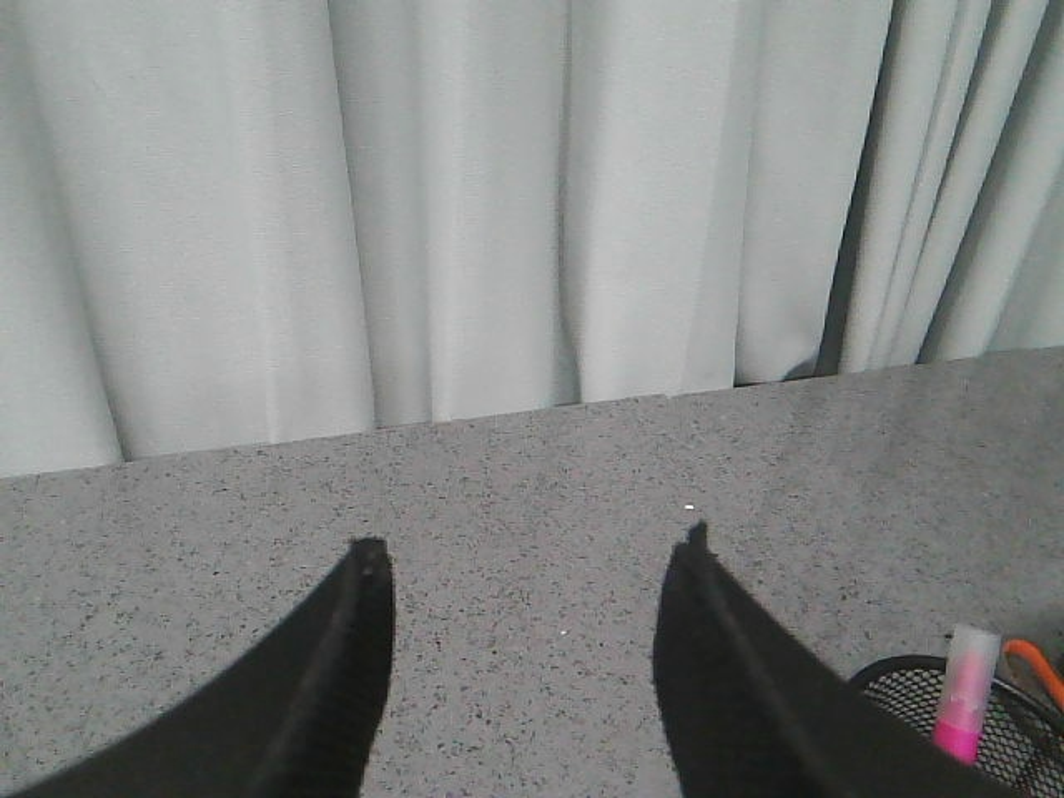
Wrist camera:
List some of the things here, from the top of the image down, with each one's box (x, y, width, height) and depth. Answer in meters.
- white curtain: [0, 0, 1064, 474], 0.484 m
- pink marker: [933, 625, 68, 140], 0.285 m
- black mesh cup: [851, 655, 213, 143], 0.293 m

